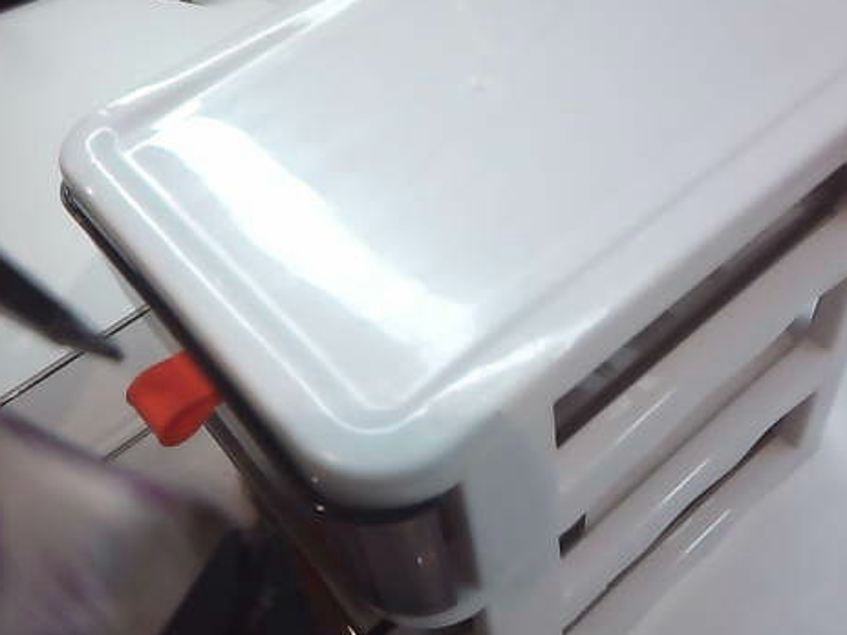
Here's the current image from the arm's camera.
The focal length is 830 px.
**With a tolerance of 5 centimetres, is the gripper pointed at the white lid? (yes/no)**
Yes

**How far in front of the end effector tip, along its axis, is the white lid?**
To be level with the white lid, the gripper must still advance 8 centimetres.

